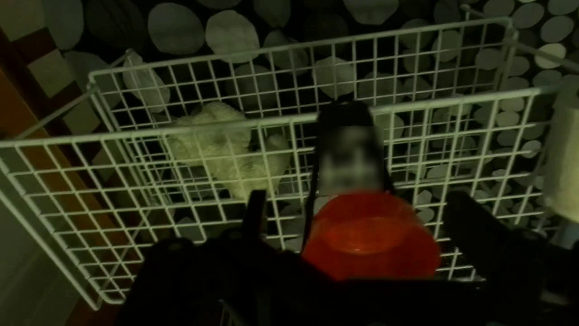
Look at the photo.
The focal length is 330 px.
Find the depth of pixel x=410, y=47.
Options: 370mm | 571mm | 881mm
571mm
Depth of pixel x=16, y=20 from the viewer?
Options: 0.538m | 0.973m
0.538m
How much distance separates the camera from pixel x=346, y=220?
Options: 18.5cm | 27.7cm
27.7cm
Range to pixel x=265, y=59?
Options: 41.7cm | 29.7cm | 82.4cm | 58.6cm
58.6cm
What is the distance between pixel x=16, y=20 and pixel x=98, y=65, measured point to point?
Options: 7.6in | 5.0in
5.0in
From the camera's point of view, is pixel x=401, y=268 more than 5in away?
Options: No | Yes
Yes
